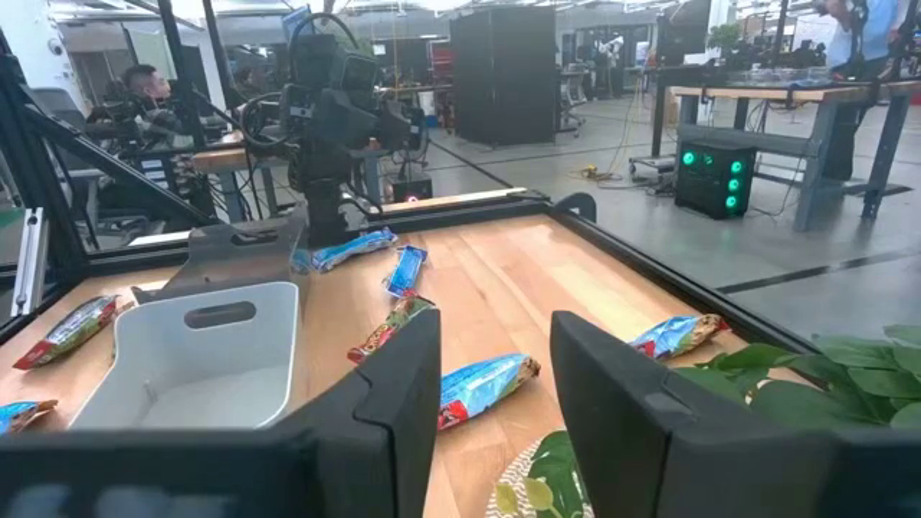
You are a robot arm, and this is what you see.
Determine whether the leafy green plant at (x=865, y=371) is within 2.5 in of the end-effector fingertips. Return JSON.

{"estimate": false}

